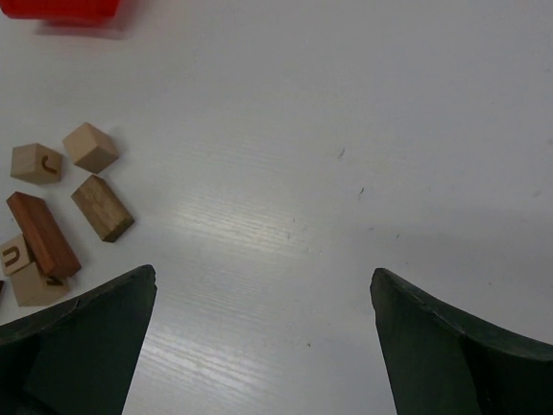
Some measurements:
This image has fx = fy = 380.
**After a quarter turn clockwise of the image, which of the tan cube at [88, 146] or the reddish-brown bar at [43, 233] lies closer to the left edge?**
the reddish-brown bar

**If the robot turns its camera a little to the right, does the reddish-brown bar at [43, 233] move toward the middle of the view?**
no

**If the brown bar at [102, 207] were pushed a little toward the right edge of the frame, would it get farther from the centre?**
no

